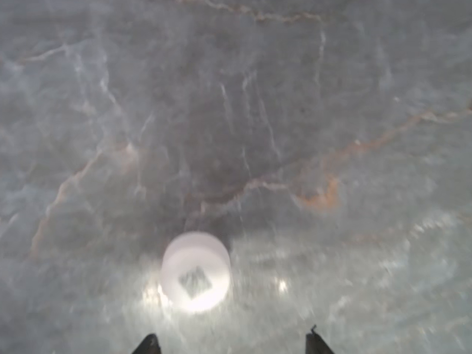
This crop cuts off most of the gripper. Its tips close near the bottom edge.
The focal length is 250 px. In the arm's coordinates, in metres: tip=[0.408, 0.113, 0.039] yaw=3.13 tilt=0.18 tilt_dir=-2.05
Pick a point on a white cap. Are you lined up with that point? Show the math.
White cap: pixel (196, 272)
Where the gripper would land: (227, 306)
Error right in the picture ~ -0.013 m
Error up in the picture ~ 0.025 m
Picture right, in the arm's axes = (cos(yaw), sin(yaw)) = (cos(3.13), sin(3.13)) = (-1.000, 0.012)
Picture up, in the arm's axes = (-sin(yaw), cos(yaw)) = (-0.012, -1.000)
Move = error right * picture right + error up * picture up = -0.013 * (-1.000, 0.012) + 0.025 * (-0.012, -1.000) = (0.013, -0.025) m
Goal = tip + move = (0.408, 0.113) + (0.013, -0.025) = (0.421, 0.088) m
Distance to move = sqrt(0.013**2 + (-0.025)**2) = 0.028 m
Lined up (within 0.02 m)? 0.028 >= 0.02, so no
